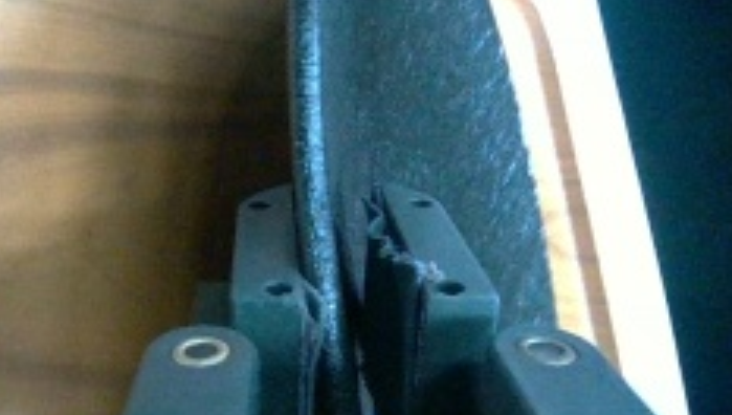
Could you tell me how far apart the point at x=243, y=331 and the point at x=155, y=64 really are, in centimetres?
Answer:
7.3
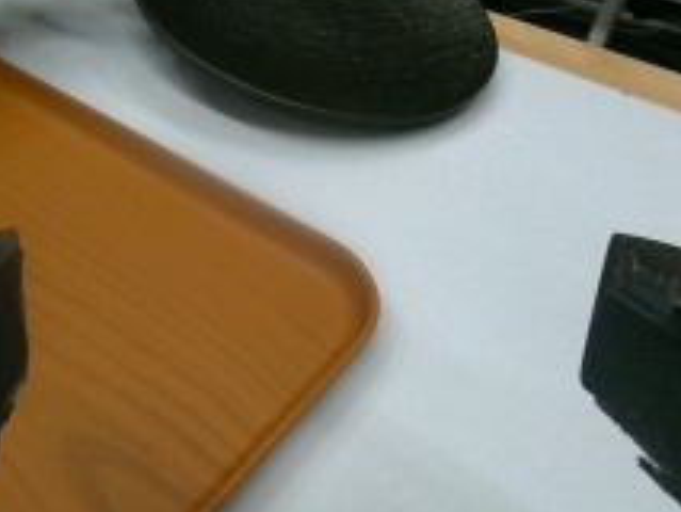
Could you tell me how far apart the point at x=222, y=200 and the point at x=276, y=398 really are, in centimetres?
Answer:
9.4
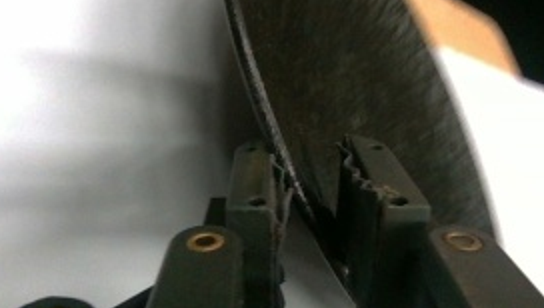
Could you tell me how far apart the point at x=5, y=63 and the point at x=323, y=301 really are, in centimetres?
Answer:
12.4
